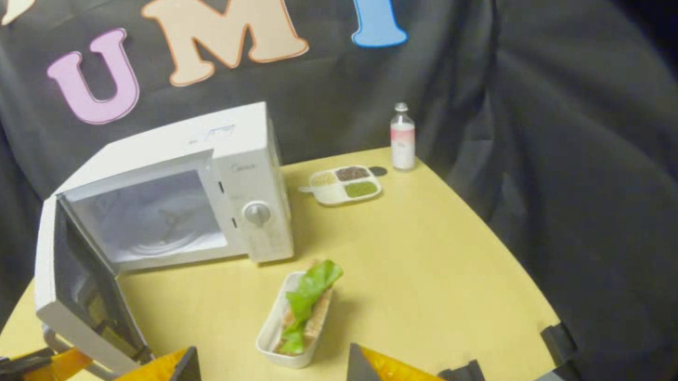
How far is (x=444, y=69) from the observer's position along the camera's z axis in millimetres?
798

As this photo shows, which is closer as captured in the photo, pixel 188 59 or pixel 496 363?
pixel 496 363

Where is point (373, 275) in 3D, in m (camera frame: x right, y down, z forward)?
(0.062, 0.157, 0.477)

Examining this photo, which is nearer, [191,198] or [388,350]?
[388,350]

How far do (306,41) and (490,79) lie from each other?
612 mm

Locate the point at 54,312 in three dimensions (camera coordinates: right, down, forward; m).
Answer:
(-0.270, 0.127, 0.162)

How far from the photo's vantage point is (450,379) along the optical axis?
0.28 meters

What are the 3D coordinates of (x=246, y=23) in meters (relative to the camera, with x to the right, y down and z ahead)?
(-0.193, -0.484, 0.608)

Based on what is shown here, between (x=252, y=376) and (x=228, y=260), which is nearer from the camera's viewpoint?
(x=252, y=376)

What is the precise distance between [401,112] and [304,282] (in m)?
0.55

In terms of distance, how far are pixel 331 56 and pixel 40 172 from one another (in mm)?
1005

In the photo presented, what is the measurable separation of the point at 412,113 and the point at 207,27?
2.042ft

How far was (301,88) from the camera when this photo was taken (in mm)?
745

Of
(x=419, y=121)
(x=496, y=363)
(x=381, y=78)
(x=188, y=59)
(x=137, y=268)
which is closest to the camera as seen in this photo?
(x=496, y=363)

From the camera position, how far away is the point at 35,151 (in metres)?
0.57

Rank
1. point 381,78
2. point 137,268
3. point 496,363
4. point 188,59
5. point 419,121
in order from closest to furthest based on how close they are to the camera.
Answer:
1. point 496,363
2. point 137,268
3. point 188,59
4. point 381,78
5. point 419,121

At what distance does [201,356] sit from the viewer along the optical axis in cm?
34.1

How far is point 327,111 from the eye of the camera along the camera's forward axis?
79.8 cm

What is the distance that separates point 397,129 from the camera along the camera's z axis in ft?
2.33

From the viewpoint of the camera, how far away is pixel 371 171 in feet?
2.55

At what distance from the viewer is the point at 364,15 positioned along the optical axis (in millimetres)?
667

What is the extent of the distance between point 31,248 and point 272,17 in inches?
45.63

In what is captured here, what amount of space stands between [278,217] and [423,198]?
13.83 inches
